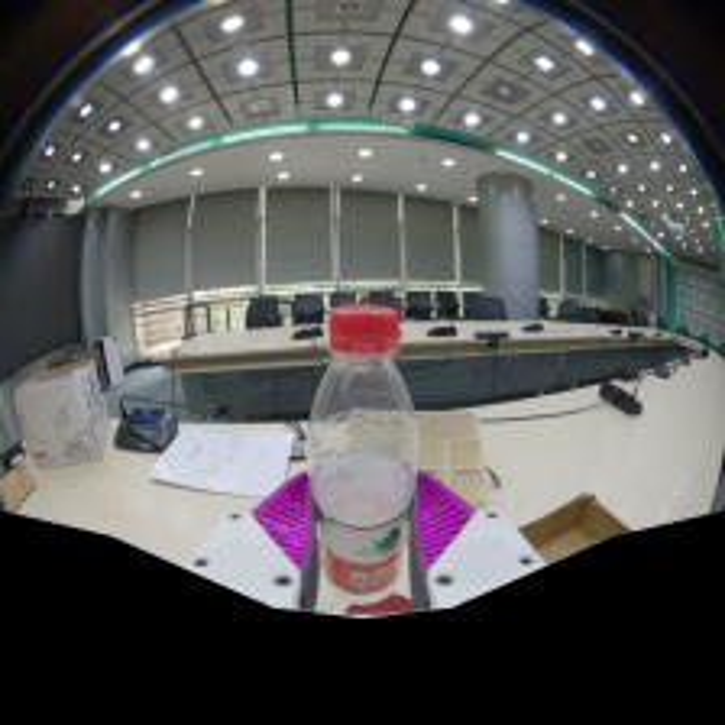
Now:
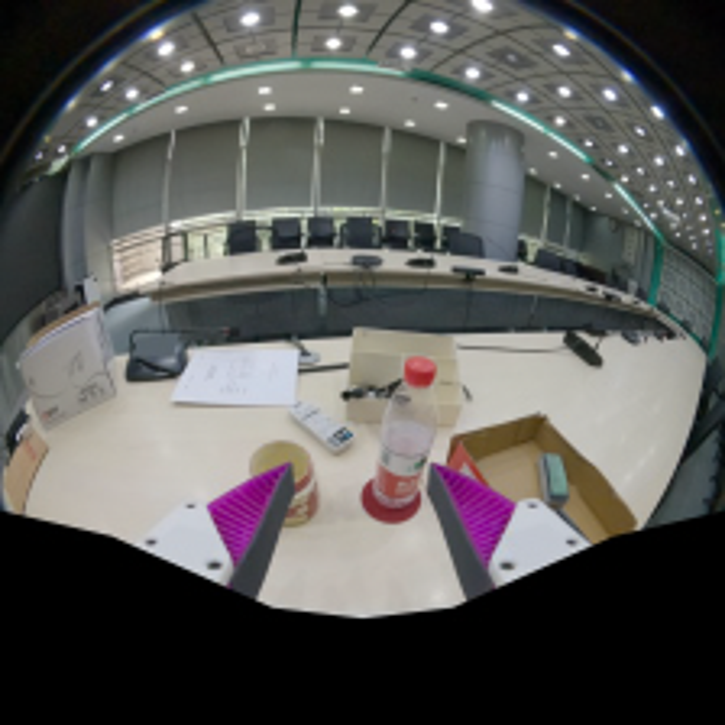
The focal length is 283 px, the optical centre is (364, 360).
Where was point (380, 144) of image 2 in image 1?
[395, 212]
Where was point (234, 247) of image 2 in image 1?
[253, 321]
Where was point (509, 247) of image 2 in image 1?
[531, 305]
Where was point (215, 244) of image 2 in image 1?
[237, 318]
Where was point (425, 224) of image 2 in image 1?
[447, 293]
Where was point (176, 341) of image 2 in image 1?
[164, 414]
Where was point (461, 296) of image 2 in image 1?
[486, 363]
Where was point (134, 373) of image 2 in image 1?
[121, 440]
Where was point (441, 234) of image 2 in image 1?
[463, 302]
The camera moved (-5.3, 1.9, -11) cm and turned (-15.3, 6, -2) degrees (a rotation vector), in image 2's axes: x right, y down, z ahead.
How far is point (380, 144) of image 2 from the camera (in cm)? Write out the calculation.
In image 1: (395, 212)
Lens distortion: too large to triangulate
Depth ≈ 420.9 cm
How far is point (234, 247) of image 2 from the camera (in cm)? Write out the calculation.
In image 1: (253, 321)
Lens distortion: too large to triangulate
Depth ≈ 380.4 cm
